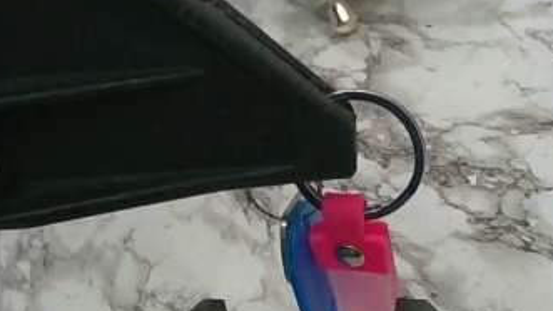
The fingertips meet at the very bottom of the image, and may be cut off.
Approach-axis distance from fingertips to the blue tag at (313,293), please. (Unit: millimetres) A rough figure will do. Roughly 8 mm
